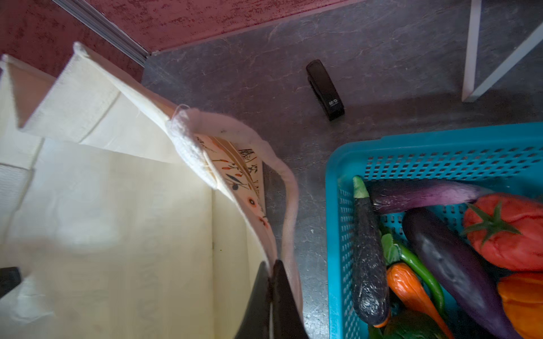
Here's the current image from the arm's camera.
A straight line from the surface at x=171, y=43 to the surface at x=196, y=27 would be 11 centimetres long.
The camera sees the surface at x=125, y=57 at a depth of 59 centimetres.
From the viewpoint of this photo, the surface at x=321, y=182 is 33 centimetres away.
